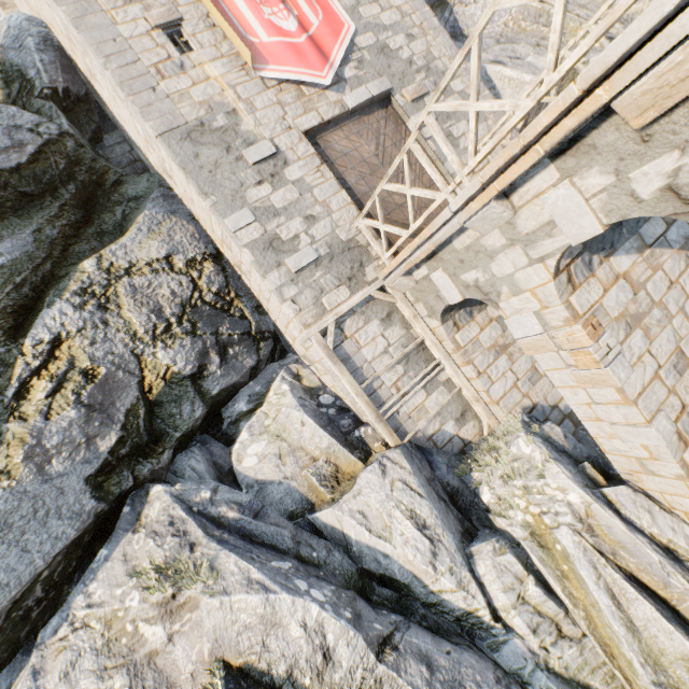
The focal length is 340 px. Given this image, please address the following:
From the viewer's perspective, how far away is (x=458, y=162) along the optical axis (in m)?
4.81

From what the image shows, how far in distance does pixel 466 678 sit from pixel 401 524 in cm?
210

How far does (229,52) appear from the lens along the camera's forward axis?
27.2ft

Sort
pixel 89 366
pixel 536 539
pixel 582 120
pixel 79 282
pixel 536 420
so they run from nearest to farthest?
pixel 582 120
pixel 536 539
pixel 89 366
pixel 79 282
pixel 536 420

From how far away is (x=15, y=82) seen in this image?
862 centimetres

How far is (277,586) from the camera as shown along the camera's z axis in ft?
16.9

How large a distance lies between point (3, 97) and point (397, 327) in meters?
11.3

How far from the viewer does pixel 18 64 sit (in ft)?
28.5

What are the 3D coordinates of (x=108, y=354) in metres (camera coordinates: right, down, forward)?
(-4.85, 0.21, 7.07)

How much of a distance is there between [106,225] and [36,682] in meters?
9.00

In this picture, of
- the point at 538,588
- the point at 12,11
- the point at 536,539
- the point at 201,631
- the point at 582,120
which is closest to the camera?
the point at 582,120

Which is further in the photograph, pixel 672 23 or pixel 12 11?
pixel 12 11

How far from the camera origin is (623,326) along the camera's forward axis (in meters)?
5.38

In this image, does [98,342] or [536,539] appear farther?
[98,342]

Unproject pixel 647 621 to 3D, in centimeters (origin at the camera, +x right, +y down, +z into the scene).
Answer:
(445, 407, 505)

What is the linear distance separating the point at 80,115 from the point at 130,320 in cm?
667

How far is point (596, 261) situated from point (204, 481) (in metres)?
8.16

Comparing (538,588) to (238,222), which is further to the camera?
(238,222)

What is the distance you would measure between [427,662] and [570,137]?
699 centimetres

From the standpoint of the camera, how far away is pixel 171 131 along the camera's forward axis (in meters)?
7.58

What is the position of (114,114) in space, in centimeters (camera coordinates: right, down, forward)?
(-628, -628, 941)

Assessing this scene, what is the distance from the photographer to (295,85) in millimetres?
8633

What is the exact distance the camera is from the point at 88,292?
24.1ft
